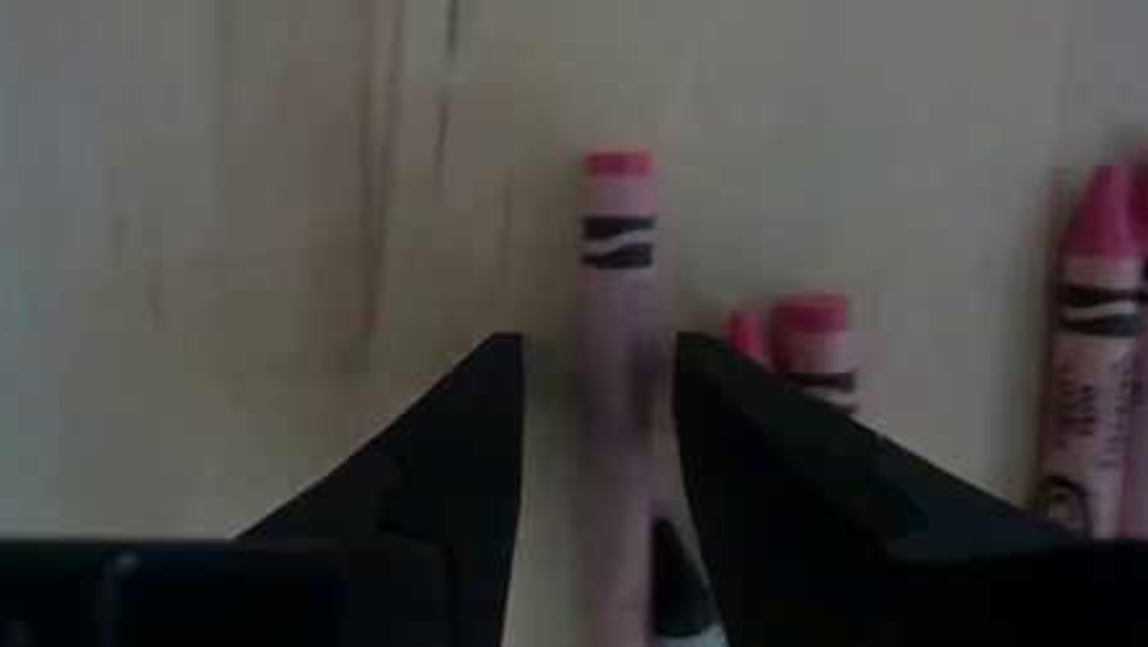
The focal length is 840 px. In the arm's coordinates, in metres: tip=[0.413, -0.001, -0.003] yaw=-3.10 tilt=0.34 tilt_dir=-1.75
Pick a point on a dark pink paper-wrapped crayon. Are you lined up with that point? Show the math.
Dark pink paper-wrapped crayon: pixel (810, 317)
Where the gripper would land: (605, 364)
Gap right in the image ~ 0.026 m
Gap up in the image ~ 0.006 m
Image right, in the arm's axes = (cos(yaw), sin(yaw)) = (cos(-3.10), sin(-3.10)) = (-0.999, -0.042)
Image up, in the arm's axes = (-sin(yaw), cos(yaw)) = (0.042, -0.999)
Move = gap right * image right + gap up * image up = 0.026 * (-0.999, -0.042) + 0.006 * (0.042, -0.999) = (-0.026, -0.007) m
Goal = tip + move = (0.413, -0.001) + (-0.026, -0.007) = (0.387, -0.008) m
Distance to move = sqrt((-0.026)**2 + (-0.007)**2) = 0.027 m
Lined up (within 0.02 m)? 0.027 >= 0.02, so no
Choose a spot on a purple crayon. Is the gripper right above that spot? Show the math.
Purple crayon: pixel (621, 309)
Where the gripper would land: (605, 364)
Gap right in the image ~ 0.001 m
Gap up in the image ~ 0.007 m
Image right, in the arm's axes = (cos(yaw), sin(yaw)) = (cos(-3.10), sin(-3.10)) = (-0.999, -0.042)
Image up, in the arm's axes = (-sin(yaw), cos(yaw)) = (0.042, -0.999)
Move = gap right * image right + gap up * image up = 0.001 * (-0.999, -0.042) + 0.007 * (0.042, -0.999) = (-0.001, -0.007) m
Goal = tip + move = (0.413, -0.001) + (-0.001, -0.007) = (0.412, -0.008) m
Distance to move = sqrt((-0.001)**2 + (-0.007)**2) = 0.007 m
Lined up (within 0.02 m)? 0.007 < 0.02, so yes
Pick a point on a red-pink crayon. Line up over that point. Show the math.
Red-pink crayon: pixel (1097, 324)
Where the gripper would land: (605, 364)
Gap right in the image ~ 0.064 m
Gap up in the image ~ 0.005 m
Image right, in the arm's axes = (cos(yaw), sin(yaw)) = (cos(-3.10), sin(-3.10)) = (-0.999, -0.042)
Image up, in the arm's axes = (-sin(yaw), cos(yaw)) = (0.042, -0.999)
Move = gap right * image right + gap up * image up = 0.064 * (-0.999, -0.042) + 0.005 * (0.042, -0.999) = (-0.064, -0.008) m
Goal = tip + move = (0.413, -0.001) + (-0.064, -0.008) = (0.349, -0.009) m
Distance to move = sqrt((-0.064)**2 + (-0.008)**2) = 0.064 m
Lined up before moving (within 0.02 m)? 0.064 >= 0.02, so no
